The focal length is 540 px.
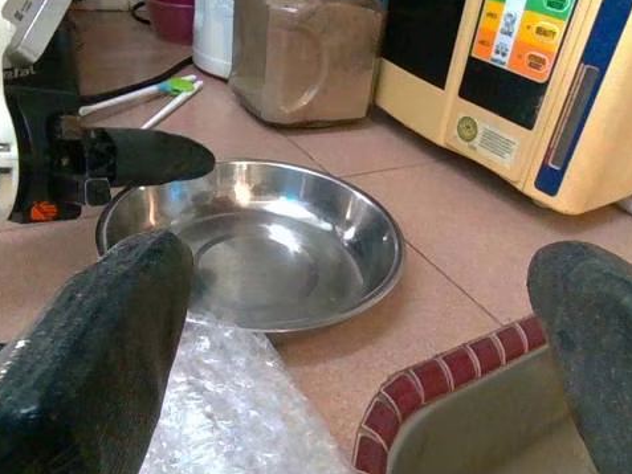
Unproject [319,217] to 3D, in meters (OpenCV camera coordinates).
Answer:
(0.003, -0.012, 0.348)

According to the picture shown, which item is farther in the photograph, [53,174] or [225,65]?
[225,65]

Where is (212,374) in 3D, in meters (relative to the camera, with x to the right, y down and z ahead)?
(-0.039, 0.052, 0.201)

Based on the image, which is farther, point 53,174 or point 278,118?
point 278,118

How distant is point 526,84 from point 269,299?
22.8 cm

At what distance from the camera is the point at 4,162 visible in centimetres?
21.6

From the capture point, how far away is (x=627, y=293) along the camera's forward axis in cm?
7.3

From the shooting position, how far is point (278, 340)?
0.263m

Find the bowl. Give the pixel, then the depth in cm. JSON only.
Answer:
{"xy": [265, 237], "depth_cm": 33.4}

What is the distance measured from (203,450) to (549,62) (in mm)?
310

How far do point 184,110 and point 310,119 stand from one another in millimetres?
117

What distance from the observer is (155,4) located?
0.629 m

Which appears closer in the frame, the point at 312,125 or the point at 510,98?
the point at 510,98

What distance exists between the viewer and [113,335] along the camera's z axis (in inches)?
2.66

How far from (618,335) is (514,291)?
0.855 ft

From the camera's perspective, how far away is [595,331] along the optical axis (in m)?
0.078

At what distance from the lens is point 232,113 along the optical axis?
0.491 m

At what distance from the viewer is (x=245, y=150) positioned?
17.07 inches
